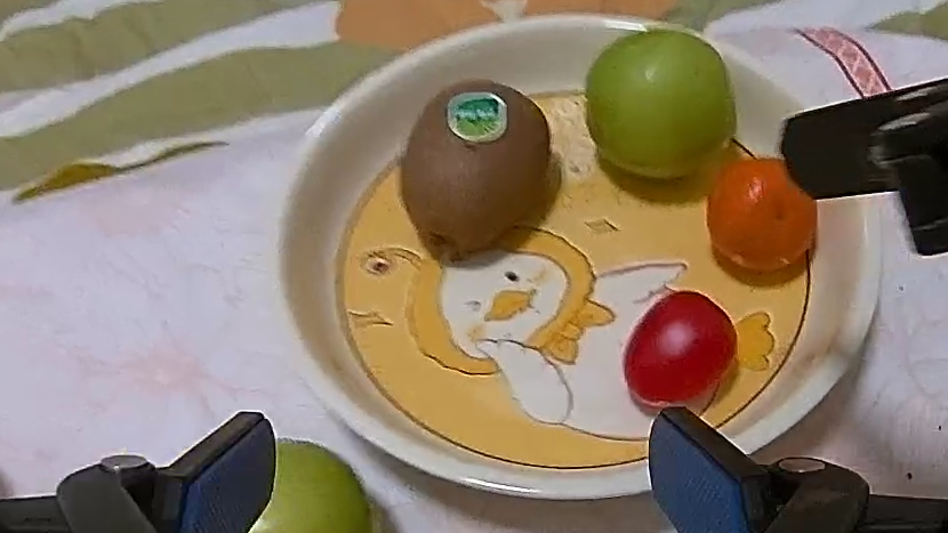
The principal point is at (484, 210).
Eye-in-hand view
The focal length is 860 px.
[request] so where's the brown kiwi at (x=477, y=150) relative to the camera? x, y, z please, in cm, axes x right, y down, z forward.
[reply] 0.5, -2.8, 28.0
